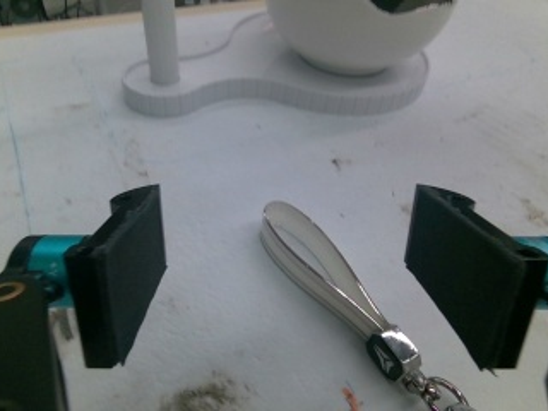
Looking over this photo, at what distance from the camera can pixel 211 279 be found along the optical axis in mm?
165

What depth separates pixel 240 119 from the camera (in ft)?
0.83

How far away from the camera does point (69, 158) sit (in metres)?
0.21

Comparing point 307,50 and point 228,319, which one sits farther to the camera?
point 307,50

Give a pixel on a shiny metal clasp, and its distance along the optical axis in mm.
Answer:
(391, 355), 139 mm

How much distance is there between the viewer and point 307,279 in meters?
0.16

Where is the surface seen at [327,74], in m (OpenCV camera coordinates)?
(0.040, -0.098, 0.281)

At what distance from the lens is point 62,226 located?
175 mm

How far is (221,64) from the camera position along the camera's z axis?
275 millimetres

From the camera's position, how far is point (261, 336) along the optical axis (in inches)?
5.93

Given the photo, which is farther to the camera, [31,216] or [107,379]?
[31,216]

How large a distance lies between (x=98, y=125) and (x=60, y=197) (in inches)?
2.51

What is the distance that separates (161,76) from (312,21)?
0.10m

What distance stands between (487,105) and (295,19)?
0.17 m

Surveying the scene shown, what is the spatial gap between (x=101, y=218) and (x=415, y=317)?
0.15 meters

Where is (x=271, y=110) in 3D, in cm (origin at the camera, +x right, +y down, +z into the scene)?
(-0.2, -6.7, 26.4)

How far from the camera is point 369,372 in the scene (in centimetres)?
14.6

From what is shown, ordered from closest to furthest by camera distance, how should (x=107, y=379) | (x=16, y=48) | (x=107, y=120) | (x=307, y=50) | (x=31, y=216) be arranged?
(x=107, y=379), (x=31, y=216), (x=107, y=120), (x=307, y=50), (x=16, y=48)
